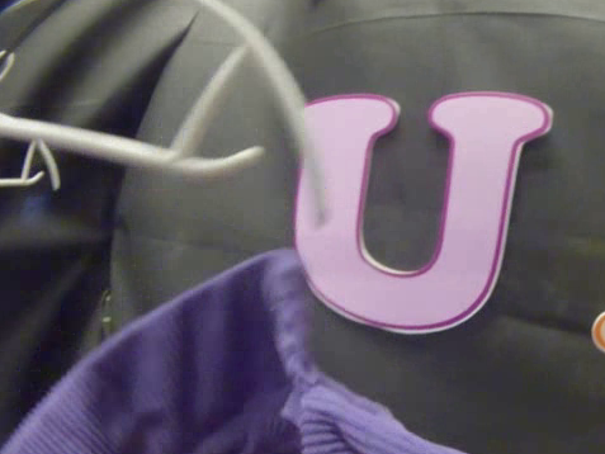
Estimate how far from the lens pixel x=313, y=43 is. Give it in inches. No need to be exact.
Answer: 21
What's the range from the camera to pixel x=457, y=146 (inches)? No need to be exact.
Answer: 15
Checking: how far is pixel x=260, y=51 from my camera right now (inches)? No need to be exact.
Answer: 24
Camera-to-pixel x=382, y=19 range (inches)? No need to be exact.
Answer: 19
What distance is pixel x=321, y=269 from the camera at (inches)? No need to be exact.
Answer: 19
Depth reading at pixel x=362, y=145 (inches)? No need to be exact.
Answer: 18
Estimate the distance from the camera to pixel x=341, y=208. Give it in inches. No need to be exact.
Answer: 19
